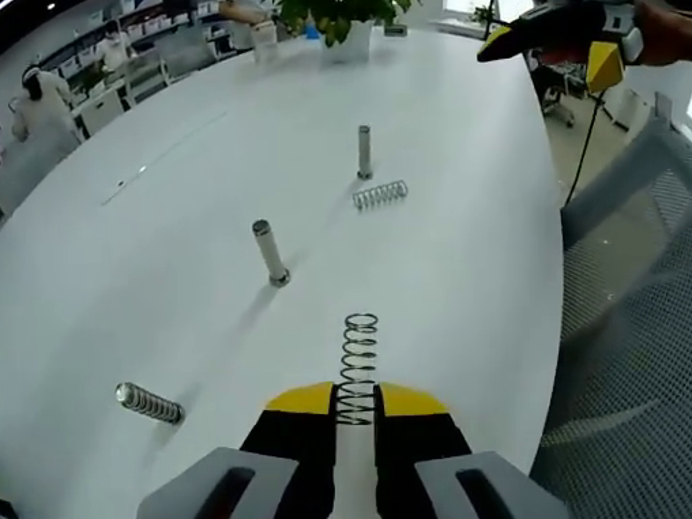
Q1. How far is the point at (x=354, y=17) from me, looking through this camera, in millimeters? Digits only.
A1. 543

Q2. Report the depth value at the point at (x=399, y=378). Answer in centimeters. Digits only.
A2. 16.9

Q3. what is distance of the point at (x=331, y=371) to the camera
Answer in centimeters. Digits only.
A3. 17.5

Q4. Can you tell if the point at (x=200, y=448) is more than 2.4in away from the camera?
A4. yes

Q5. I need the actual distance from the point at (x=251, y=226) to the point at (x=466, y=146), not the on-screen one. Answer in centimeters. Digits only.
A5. 28.6

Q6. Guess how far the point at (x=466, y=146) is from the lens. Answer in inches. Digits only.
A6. 13.3

